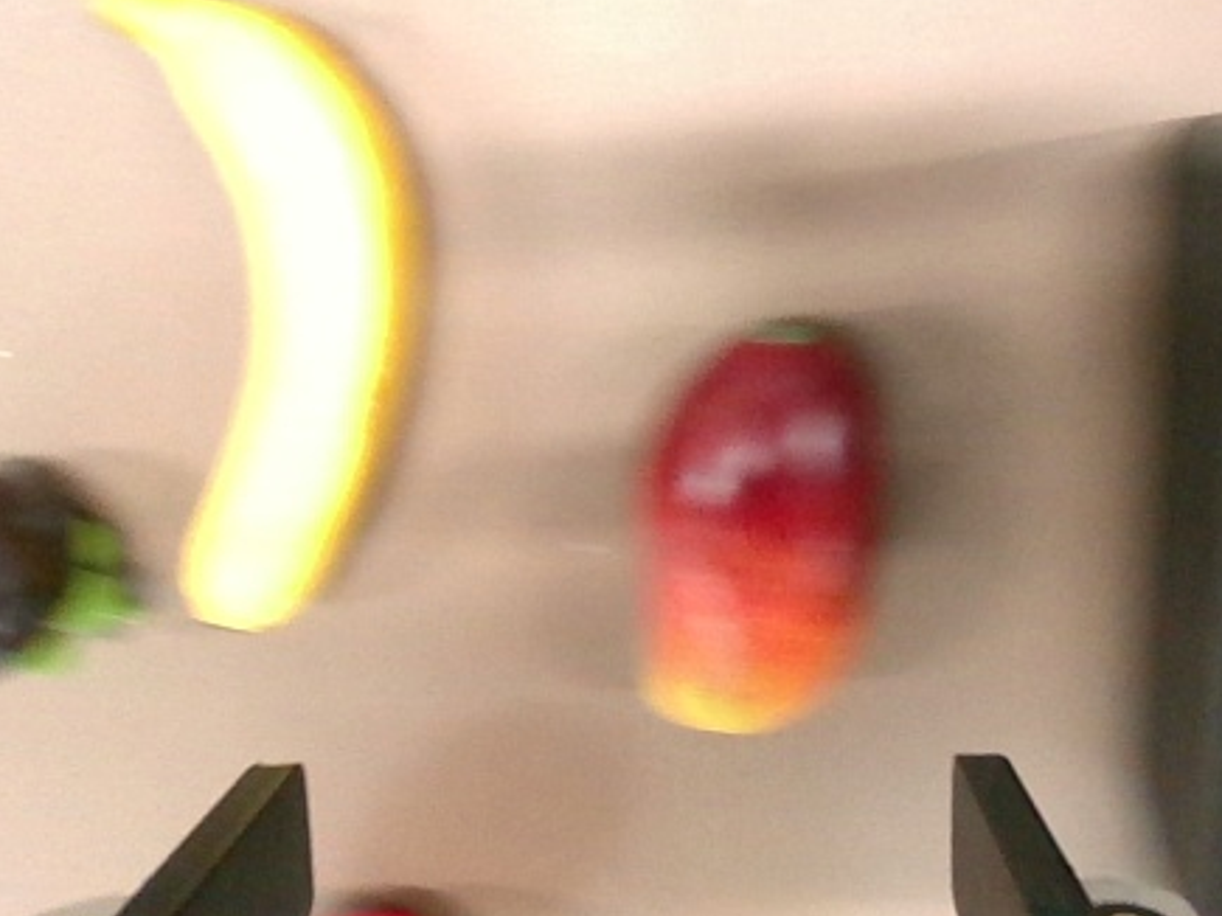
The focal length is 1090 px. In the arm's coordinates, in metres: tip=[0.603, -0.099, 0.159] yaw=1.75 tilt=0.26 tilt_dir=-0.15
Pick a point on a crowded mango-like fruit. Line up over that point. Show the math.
Crowded mango-like fruit: at (759, 524)
Spot straight below the gripper: (701, 475)
Offset right in the picture ≈ 0.014 m
Offset up in the picture ≈ -0.012 m
Picture right, in the arm's axes = (cos(yaw), sin(yaw)) = (cos(1.75), sin(1.75)) = (-0.178, 0.984)
Picture up, in the arm's axes = (-sin(yaw), cos(yaw)) = (-0.984, -0.178)
Move = offset right * picture right + offset up * picture up = 0.014 * (-0.178, 0.984) + (-0.012) * (-0.984, -0.178) = (0.009, 0.016) m
Target = tip + move = (0.603, -0.099) + (0.009, 0.016) = (0.612, -0.083) m
Distance to move = sqrt(0.009^2 + 0.016^2) = 0.018 m
Lined up before the move (within 0.02 m)? 0.018 < 0.02, so yes
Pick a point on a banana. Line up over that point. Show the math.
Banana: at (307, 288)
Spot straight below the gripper: (701, 475)
Offset right in the picture ≈ -0.105 m
Offset up in the picture ≈ 0.042 m
Picture right, in the arm's axes = (cos(yaw), sin(yaw)) = (cos(1.75), sin(1.75)) = (-0.178, 0.984)
Picture up, in the arm's axes = (-sin(yaw), cos(yaw)) = (-0.984, -0.178)
Move = offset right * picture right + offset up * picture up = -0.105 * (-0.178, 0.984) + 0.042 * (-0.984, -0.178) = (-0.023, -0.111) m
Target = tip + move = (0.603, -0.099) + (-0.023, -0.111) = (0.580, -0.210) m
Distance to move = sqrt((-0.023)^2 + (-0.111)^2) = 0.113 m
Lined up before the move (within 0.02 m)? 0.113 >= 0.02, so no
